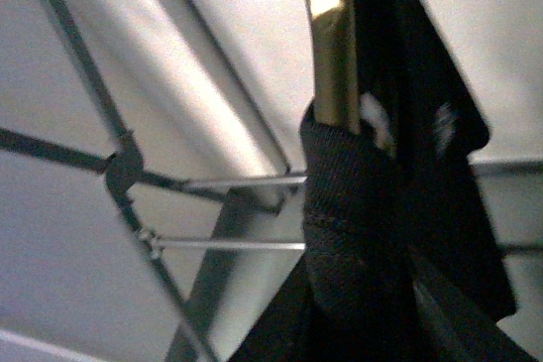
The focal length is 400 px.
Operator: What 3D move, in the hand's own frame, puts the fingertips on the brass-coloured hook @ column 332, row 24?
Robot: 0.5 cm to the left, then 5.4 cm up, then 1.1 cm forward
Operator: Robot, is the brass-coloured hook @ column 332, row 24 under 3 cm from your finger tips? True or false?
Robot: False
